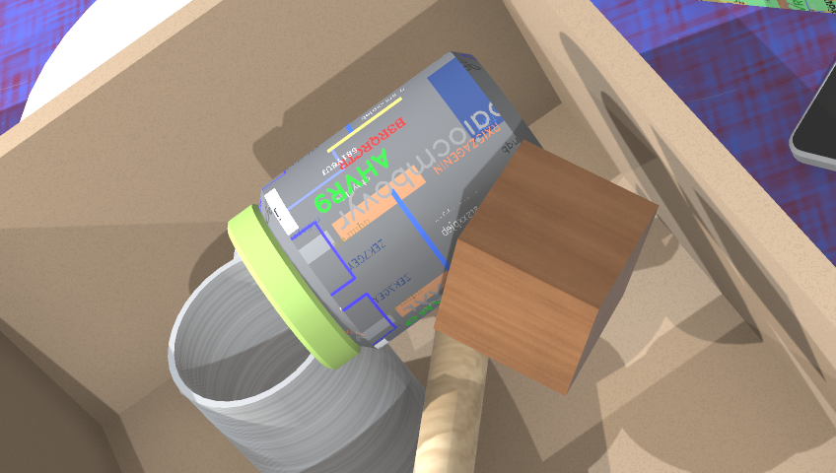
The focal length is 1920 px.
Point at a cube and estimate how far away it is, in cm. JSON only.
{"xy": [543, 266], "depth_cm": 64.0}
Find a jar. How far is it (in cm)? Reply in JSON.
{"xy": [380, 210], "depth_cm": 70.4}
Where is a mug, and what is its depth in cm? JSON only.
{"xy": [304, 408], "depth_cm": 77.7}
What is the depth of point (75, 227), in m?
0.86
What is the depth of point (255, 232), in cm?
71.8
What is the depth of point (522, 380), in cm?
84.7
